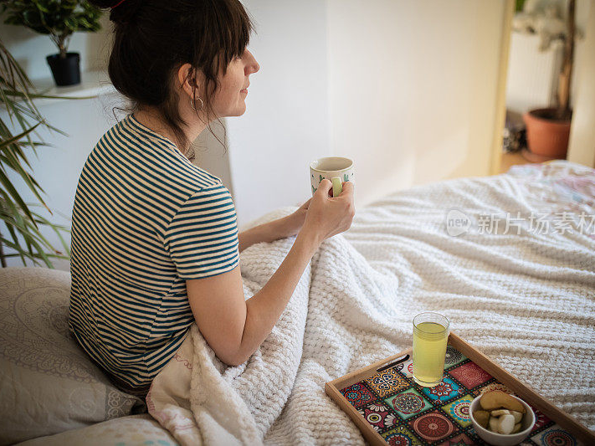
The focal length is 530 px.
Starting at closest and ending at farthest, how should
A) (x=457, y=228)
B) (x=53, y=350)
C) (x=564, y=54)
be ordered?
(x=53, y=350) → (x=457, y=228) → (x=564, y=54)

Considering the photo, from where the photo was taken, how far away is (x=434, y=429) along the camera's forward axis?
0.94m

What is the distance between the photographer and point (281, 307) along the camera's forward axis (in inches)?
40.9

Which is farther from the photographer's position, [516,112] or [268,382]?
[516,112]

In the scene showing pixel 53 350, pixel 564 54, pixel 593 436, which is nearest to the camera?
pixel 593 436

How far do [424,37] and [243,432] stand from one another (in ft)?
8.16

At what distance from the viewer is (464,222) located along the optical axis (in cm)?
171

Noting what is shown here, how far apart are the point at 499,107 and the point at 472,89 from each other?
0.86 feet

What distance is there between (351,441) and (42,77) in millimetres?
1867

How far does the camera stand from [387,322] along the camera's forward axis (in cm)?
125

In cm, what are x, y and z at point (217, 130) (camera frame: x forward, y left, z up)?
(207, 31, 36)

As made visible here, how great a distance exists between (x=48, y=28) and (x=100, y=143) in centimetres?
107

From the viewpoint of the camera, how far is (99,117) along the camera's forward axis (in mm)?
2210

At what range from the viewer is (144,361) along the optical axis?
1.01 meters

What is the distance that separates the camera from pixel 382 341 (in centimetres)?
123

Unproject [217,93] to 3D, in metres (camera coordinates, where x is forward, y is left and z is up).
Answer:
(1.05, 0.16, 0.26)

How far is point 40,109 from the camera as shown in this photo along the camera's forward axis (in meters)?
2.04

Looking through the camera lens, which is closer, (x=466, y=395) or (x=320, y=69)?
(x=466, y=395)

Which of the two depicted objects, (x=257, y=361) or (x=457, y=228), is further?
(x=457, y=228)

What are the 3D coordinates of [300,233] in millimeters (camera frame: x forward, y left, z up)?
(1114, -5, -21)

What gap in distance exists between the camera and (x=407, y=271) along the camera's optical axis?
1.49 m

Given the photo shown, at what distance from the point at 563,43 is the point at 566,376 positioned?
3.13 meters

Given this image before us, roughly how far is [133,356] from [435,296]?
78 cm
